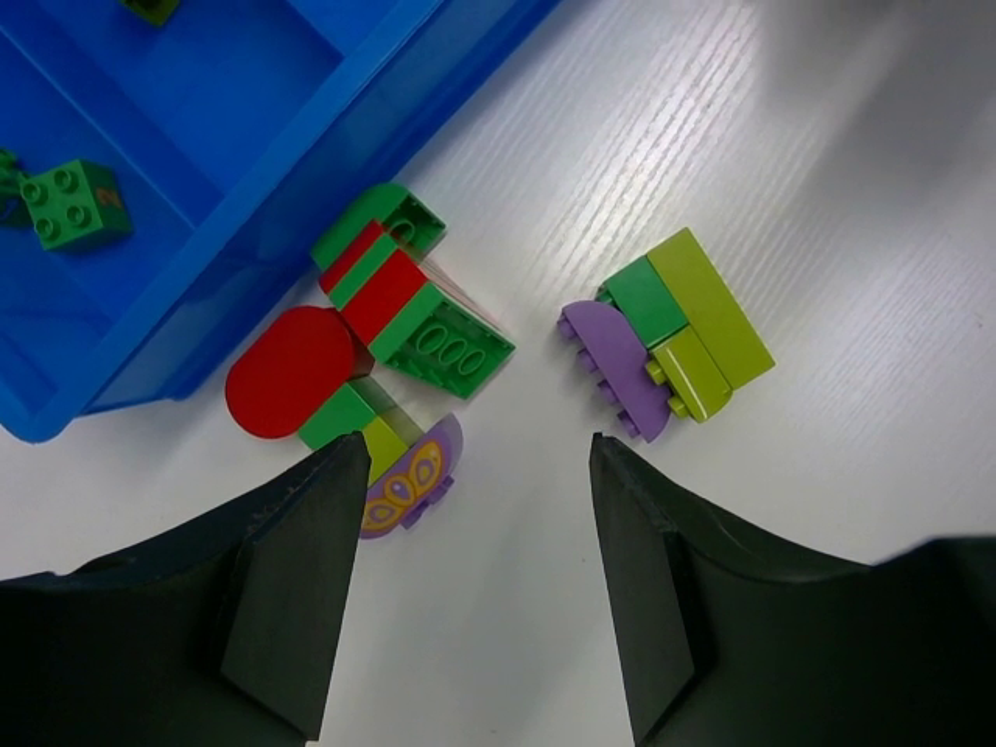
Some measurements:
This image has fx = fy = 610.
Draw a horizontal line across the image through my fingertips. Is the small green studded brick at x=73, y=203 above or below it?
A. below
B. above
B

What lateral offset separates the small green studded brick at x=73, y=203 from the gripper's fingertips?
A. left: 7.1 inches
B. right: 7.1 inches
A

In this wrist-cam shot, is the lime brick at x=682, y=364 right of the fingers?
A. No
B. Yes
B

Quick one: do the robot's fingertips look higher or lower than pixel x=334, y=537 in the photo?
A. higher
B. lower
A

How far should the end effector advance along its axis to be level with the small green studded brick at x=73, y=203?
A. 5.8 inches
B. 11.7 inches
A

